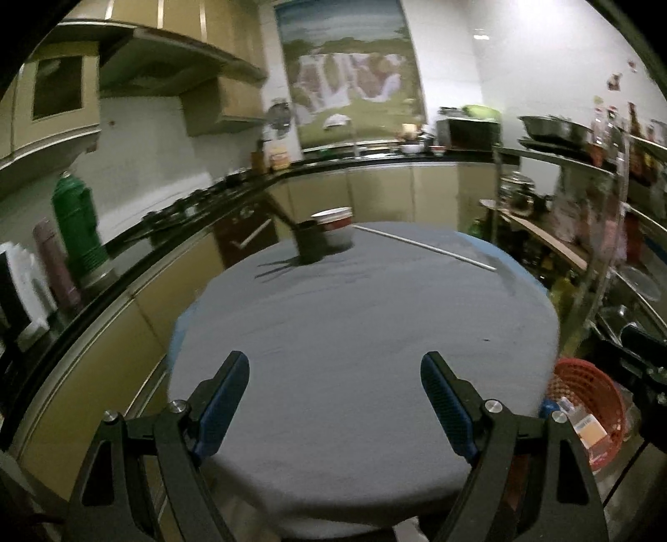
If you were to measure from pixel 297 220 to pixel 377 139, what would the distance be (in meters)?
1.012

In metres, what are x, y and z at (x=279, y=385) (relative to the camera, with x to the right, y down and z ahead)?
(-0.081, 0.152, 0.367)

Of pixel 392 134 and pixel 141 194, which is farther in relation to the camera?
pixel 392 134

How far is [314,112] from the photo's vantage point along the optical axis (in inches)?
72.51

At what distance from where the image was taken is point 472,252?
0.617m

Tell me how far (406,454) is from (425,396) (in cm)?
8.9

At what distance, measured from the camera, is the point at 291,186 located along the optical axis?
65.96 inches

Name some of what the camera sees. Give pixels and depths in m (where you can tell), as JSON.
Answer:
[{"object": "red basket", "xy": [588, 388]}, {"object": "white stick", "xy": [426, 247], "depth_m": 0.680}, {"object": "table", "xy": [354, 334], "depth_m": 0.442}]

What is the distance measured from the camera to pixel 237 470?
247 mm

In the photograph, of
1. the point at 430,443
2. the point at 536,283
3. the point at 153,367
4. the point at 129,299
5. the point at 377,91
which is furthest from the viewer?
the point at 377,91

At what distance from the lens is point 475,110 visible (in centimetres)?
133.7

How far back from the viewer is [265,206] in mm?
1302

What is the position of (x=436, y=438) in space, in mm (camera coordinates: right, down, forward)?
(126, 185, 253)

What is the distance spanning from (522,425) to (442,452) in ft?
0.775

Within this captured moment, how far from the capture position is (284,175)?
5.252 ft

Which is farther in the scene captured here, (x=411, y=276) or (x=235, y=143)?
(x=235, y=143)

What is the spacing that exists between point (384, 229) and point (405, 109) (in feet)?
5.436

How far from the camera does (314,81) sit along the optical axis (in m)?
1.683
